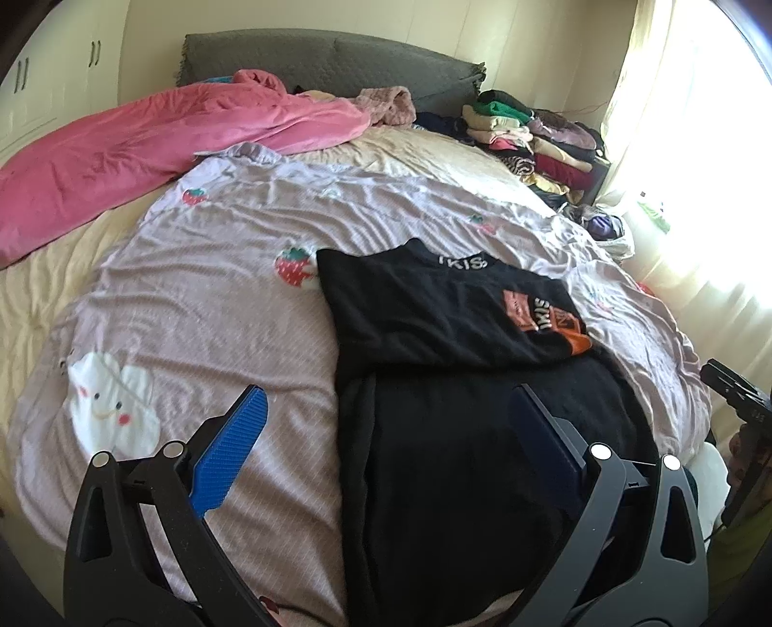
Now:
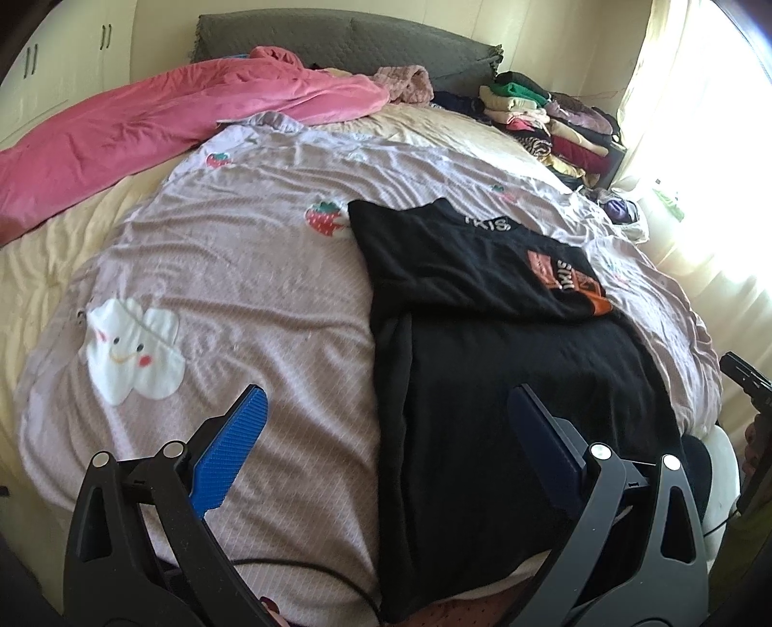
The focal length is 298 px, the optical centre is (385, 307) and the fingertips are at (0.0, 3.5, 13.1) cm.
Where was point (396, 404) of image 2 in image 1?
[357, 471]
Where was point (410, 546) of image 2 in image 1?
[375, 595]
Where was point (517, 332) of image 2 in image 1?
[487, 384]
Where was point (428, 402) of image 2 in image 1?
[389, 467]
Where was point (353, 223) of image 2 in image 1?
[321, 274]
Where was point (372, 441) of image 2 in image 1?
[334, 504]
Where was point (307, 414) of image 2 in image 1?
[273, 479]
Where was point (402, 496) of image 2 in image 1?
[364, 552]
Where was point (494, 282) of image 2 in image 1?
[464, 332]
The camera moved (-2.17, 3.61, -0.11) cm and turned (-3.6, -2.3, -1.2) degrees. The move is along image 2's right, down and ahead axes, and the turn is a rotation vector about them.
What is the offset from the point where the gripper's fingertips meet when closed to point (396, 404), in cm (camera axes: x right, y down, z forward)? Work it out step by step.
Same point in image 1: (357, 471)
Lens distortion: too large to triangulate
Estimated depth ≈ 19.2 cm
Right of the camera ≈ 0.7 cm
Down from the camera ≈ 6.5 cm
From the fingertips = (right, down, depth) − fingertips = (0.7, 6.5, 19.2) − (0.0, 3.5, 13.1) = (0.7, 3.0, 6.1) cm
If I closed now, would that point be between the fingertips? no
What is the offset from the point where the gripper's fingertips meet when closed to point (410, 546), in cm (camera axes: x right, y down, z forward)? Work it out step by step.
Same point in image 1: (375, 595)
Lens distortion: too large to triangulate
Estimated depth ≈ 14.6 cm
Right of the camera ≈ 1.6 cm
Down from the camera ≈ 15.5 cm
From the fingertips = (right, down, depth) − fingertips = (1.6, 15.5, 14.6) − (0.0, 3.5, 13.1) = (1.6, 12.0, 1.5) cm
If I closed now, would that point be between the fingertips? no
